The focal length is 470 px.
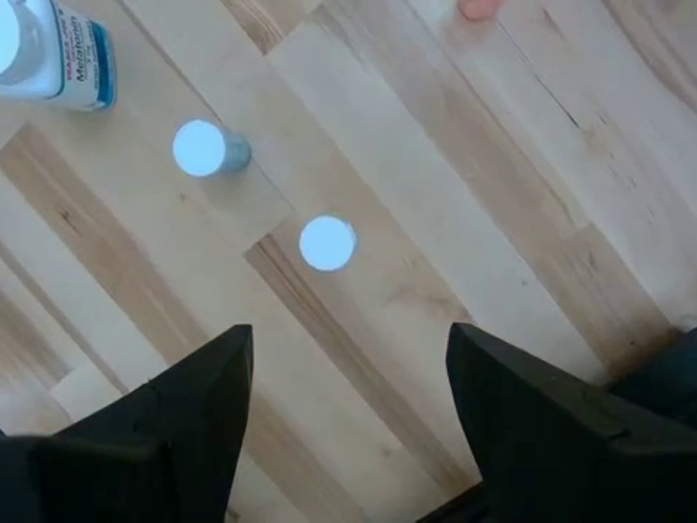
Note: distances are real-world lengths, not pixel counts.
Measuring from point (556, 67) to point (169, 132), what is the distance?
8.90 inches

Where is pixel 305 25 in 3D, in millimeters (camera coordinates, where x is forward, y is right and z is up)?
(267, -25, 134)

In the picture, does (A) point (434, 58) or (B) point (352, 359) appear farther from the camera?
(B) point (352, 359)

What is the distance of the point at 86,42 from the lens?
0.243 meters

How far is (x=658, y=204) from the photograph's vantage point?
27.9cm

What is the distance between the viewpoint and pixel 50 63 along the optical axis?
0.707 feet

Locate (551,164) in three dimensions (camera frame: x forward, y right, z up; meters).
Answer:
(0.277, 0.115, 0.055)

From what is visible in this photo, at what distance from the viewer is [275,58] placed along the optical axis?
271 mm

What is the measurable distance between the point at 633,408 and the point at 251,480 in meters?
0.306

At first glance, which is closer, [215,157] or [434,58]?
[215,157]

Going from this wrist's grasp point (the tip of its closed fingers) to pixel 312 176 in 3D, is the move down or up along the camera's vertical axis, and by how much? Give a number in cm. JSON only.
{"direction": "up", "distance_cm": 7.1}

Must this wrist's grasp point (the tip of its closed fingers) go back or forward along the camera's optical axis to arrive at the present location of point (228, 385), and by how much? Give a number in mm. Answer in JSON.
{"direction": "back", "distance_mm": 28}

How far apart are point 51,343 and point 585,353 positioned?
351 mm

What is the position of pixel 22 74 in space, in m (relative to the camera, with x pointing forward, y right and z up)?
(0.206, -0.152, 0.087)

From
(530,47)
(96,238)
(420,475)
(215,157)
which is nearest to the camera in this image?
(215,157)

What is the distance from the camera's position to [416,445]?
1.025 feet

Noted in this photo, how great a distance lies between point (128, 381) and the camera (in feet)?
1.025

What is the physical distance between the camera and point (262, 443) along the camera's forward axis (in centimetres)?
31.7

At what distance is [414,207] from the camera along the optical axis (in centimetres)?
28.4

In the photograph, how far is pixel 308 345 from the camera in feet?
0.993

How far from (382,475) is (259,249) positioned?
0.571 ft

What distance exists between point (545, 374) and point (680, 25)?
0.889ft

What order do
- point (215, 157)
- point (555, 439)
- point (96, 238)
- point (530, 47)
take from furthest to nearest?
1. point (96, 238)
2. point (530, 47)
3. point (215, 157)
4. point (555, 439)

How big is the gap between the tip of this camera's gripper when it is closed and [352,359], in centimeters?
19.9

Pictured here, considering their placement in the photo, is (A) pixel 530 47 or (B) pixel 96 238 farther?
(B) pixel 96 238

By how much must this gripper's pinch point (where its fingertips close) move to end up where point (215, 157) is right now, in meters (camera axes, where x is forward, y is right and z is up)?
(0.112, -0.066, 0.070)

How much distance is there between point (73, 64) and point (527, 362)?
255mm
